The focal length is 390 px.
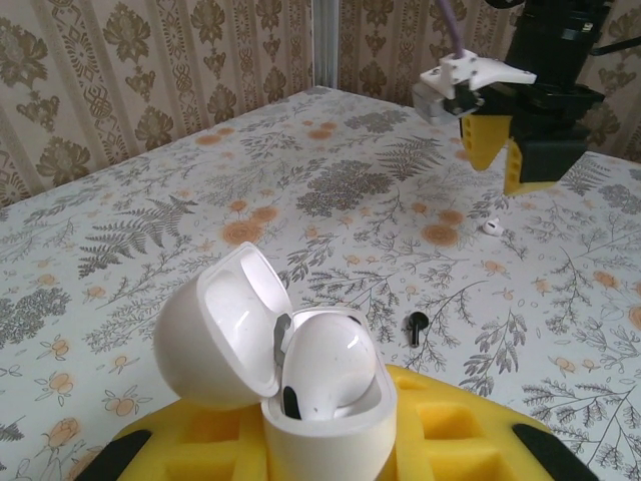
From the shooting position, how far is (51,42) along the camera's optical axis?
0.464 m

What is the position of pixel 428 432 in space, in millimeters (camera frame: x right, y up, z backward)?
(18, -34, -68)

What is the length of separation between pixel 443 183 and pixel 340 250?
0.658 feet

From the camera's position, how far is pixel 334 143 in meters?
0.623

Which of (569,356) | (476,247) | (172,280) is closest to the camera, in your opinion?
(569,356)

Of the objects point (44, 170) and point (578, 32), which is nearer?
point (578, 32)

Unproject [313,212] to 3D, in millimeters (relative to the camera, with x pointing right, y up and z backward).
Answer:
(-12, 34, -469)

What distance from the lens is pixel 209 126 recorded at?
0.699m

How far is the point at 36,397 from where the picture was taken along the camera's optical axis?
28.0 centimetres

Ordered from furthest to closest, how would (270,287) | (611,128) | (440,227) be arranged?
(611,128)
(440,227)
(270,287)

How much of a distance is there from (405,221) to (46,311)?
0.369 m

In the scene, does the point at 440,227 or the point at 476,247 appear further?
the point at 440,227

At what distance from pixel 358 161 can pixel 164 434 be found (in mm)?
536

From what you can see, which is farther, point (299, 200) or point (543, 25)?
point (299, 200)

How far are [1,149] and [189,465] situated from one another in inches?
22.27

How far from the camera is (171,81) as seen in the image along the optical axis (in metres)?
0.606

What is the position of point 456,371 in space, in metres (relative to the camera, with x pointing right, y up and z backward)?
(0.102, -0.100, -0.298)

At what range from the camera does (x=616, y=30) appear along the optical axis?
0.556 metres

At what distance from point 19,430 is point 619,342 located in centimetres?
45.5

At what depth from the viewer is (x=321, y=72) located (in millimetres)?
870

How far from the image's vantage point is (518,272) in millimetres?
386

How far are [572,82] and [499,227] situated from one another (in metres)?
0.170

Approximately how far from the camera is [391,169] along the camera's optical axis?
0.552m
